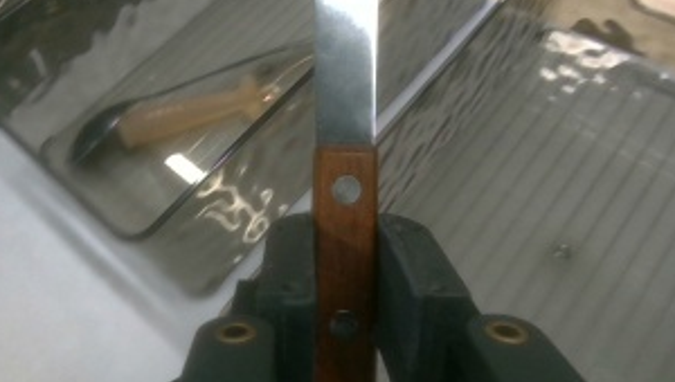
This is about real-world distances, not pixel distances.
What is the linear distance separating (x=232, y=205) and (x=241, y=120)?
0.305 feet

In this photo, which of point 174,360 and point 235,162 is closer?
point 235,162

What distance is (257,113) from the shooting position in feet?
0.927

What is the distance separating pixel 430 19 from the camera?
262 millimetres

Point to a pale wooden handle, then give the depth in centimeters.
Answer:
[196,108], 27.3 centimeters

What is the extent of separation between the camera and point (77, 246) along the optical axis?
252 mm

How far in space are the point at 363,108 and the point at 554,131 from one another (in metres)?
0.206

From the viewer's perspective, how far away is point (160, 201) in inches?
10.23

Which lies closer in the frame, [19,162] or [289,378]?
[289,378]

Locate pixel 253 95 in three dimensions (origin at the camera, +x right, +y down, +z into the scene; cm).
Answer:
(-5.0, -5.6, 28.9)

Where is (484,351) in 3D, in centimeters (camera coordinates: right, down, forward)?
(1.9, 2.1, 6.4)

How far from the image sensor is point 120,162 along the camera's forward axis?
0.273 m

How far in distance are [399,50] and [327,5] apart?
0.167 meters

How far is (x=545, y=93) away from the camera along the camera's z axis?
278mm

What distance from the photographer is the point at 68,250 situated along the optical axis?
9.85 inches

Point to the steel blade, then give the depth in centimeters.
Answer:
[347, 46], 9.1 centimeters

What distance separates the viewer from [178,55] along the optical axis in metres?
0.312

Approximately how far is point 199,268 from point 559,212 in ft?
0.565
